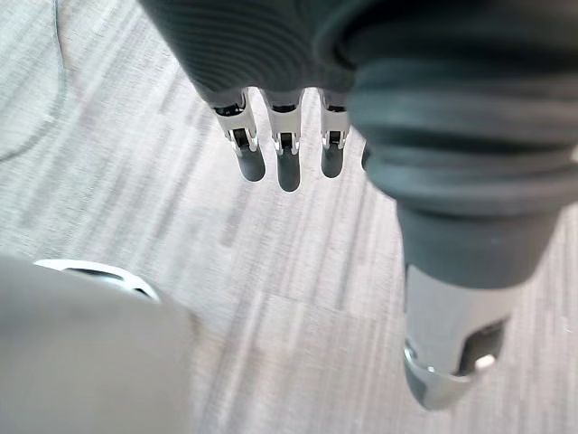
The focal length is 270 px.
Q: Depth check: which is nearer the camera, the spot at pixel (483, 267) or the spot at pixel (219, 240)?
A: The spot at pixel (483, 267)
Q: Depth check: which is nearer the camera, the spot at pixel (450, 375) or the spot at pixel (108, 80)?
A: The spot at pixel (450, 375)
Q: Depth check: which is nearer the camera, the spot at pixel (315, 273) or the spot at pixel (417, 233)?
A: The spot at pixel (417, 233)
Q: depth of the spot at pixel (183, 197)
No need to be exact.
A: 21 inches
